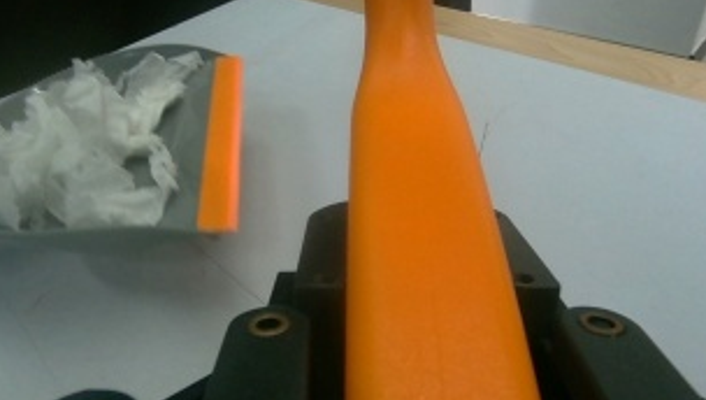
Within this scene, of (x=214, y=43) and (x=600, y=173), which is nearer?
(x=600, y=173)

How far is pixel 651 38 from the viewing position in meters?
1.55

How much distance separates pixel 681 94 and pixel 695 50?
4.612 ft

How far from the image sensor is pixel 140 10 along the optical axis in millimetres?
589

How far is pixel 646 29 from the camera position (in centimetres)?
155.0

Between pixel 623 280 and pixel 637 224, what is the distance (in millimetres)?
42

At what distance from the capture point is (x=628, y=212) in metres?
0.27

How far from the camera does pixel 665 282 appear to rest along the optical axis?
0.23 metres

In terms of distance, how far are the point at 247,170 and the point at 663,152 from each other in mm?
263

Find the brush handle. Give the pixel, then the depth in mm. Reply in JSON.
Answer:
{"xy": [426, 287], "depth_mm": 74}

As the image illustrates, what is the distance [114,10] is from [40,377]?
1.534ft

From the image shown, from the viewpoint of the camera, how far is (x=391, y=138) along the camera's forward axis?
0.312ft

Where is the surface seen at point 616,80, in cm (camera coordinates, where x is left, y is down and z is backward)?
(-19.6, -8.9, -37.4)

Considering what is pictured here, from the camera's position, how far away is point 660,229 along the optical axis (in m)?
0.26

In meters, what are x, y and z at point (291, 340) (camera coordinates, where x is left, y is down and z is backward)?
(0.009, 0.020, -0.070)

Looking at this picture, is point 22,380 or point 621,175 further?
point 621,175

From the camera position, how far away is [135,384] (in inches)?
8.84

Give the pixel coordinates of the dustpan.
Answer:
(221, 145)

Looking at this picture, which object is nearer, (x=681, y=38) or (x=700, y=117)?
(x=700, y=117)
